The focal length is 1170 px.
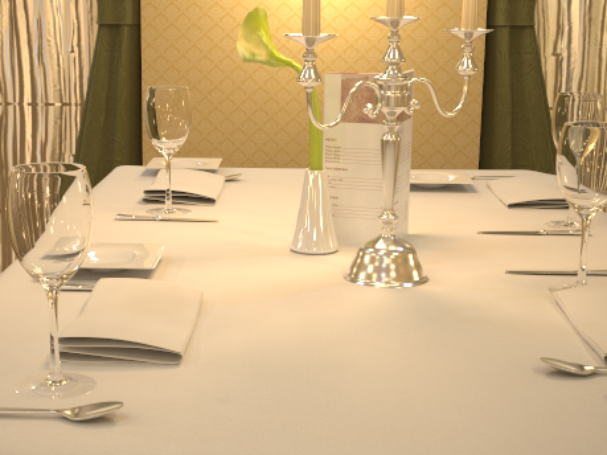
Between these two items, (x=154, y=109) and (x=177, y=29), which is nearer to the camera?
(x=154, y=109)

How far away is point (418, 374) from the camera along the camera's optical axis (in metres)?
1.26

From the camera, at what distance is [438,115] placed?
378cm

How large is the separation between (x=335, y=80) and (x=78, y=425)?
3.00ft

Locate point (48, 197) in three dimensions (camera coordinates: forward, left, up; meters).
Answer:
(1.11, 0.25, 0.03)

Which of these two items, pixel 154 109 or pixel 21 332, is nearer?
pixel 21 332

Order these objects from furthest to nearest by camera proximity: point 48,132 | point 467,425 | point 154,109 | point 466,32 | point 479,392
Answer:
point 48,132 → point 154,109 → point 466,32 → point 479,392 → point 467,425

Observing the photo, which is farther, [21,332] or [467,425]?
[21,332]

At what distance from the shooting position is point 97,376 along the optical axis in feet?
4.03

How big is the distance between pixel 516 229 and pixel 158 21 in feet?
6.50

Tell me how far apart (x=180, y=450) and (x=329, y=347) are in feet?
1.15

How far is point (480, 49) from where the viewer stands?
3.74 m

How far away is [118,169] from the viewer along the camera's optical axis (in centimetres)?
263

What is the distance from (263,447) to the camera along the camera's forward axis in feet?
3.43

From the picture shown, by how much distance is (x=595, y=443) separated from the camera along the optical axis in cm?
108

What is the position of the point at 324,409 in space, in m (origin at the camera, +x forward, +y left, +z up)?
(1.15, -0.02, -0.18)

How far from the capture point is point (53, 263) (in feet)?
3.72

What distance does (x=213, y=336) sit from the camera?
1.38 meters

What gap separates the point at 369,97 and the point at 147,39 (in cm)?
202

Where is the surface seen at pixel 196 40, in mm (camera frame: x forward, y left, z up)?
(3732, 342, 595)

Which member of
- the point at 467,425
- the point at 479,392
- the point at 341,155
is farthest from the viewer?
the point at 341,155

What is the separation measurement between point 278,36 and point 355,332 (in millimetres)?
2434

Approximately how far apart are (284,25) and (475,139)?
70 cm
